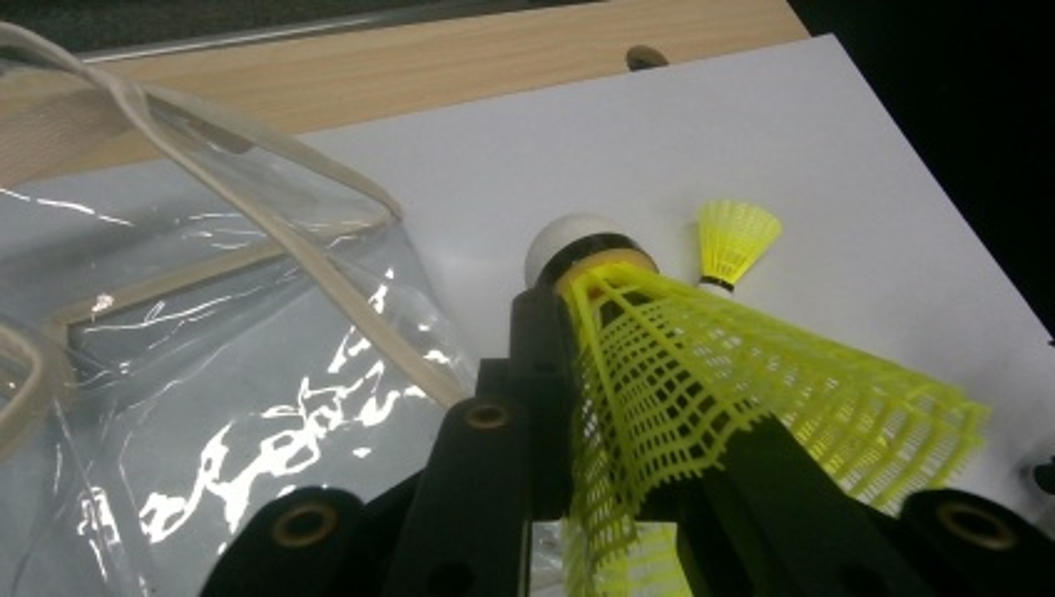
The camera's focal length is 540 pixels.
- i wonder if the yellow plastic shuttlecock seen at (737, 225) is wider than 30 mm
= yep
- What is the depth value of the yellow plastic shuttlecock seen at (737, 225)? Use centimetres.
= 40
